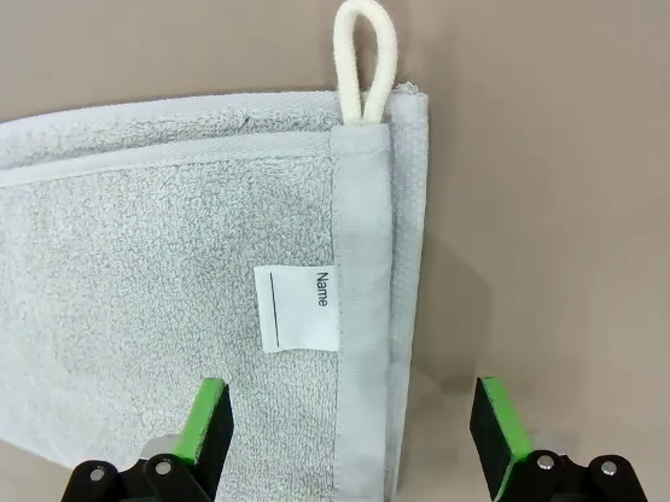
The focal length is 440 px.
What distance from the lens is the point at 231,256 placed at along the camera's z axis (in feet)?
0.49

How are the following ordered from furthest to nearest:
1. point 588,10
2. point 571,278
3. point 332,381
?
point 332,381 → point 571,278 → point 588,10

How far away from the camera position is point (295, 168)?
0.13 metres

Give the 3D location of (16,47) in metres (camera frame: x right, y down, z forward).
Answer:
(-0.131, -0.084, 0.133)

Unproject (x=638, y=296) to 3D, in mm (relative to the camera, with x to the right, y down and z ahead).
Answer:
(107, 16, 129)

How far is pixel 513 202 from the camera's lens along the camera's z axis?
4.97 inches

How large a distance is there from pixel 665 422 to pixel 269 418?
0.577 feet

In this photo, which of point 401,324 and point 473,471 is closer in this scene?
point 401,324

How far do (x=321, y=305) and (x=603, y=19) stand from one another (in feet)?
0.43

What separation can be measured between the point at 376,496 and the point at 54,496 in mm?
263

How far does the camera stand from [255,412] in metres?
0.17

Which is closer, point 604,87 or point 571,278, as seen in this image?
point 604,87

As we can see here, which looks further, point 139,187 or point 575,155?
point 139,187

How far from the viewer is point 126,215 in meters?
0.15

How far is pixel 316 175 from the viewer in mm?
133

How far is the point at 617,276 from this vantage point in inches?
5.04

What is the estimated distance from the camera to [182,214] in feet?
0.48

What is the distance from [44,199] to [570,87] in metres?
0.20

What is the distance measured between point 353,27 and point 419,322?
0.10 m

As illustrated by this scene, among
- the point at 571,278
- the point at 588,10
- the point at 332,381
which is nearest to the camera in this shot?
the point at 588,10

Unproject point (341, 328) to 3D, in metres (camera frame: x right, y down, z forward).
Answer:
(0.002, 0.026, 0.147)

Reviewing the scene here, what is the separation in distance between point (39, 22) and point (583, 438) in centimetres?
27.9

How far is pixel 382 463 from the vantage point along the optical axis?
16.5cm
